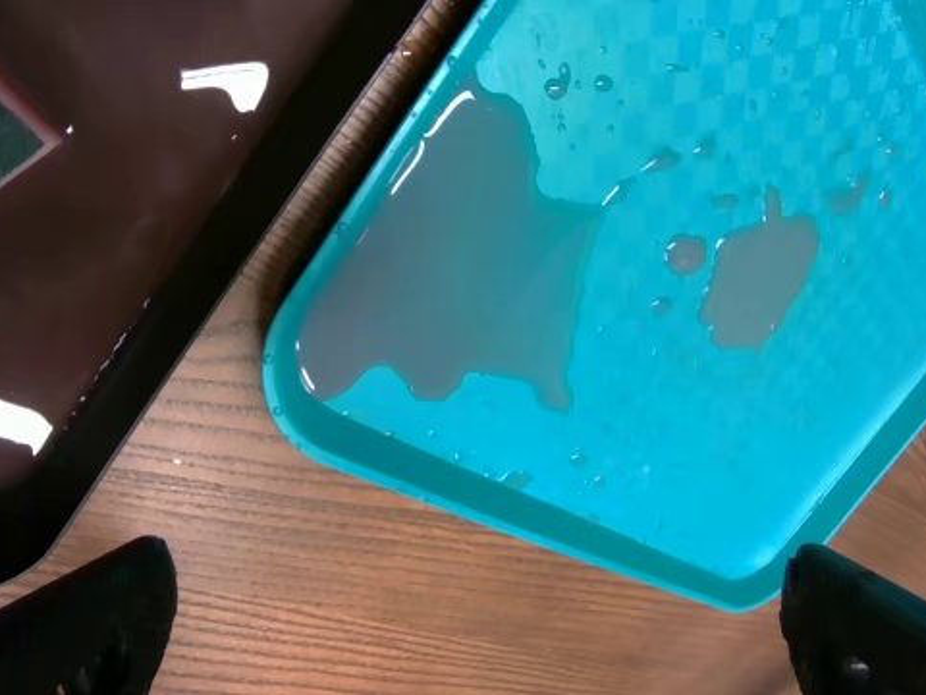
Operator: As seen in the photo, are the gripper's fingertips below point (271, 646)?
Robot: no
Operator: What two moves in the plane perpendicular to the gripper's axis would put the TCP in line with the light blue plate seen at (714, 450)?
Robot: 13.5cm right / 13.5cm down
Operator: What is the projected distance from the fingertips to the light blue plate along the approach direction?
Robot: 22.3cm
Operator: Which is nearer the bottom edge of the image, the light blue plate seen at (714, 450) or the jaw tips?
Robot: the jaw tips
